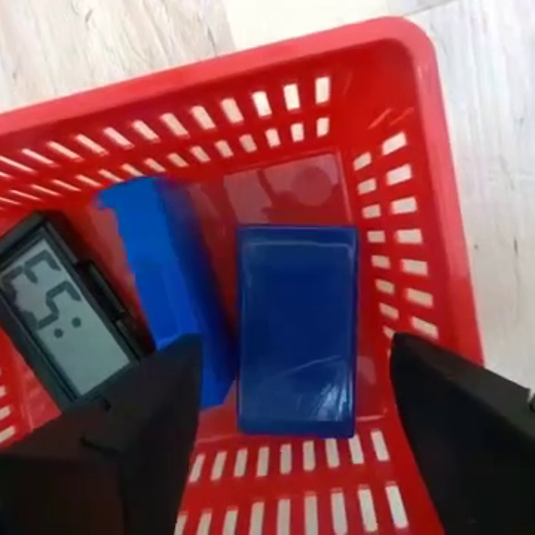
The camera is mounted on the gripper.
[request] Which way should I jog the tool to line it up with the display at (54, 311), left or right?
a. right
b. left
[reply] b
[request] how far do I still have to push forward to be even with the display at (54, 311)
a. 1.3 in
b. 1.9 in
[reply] b
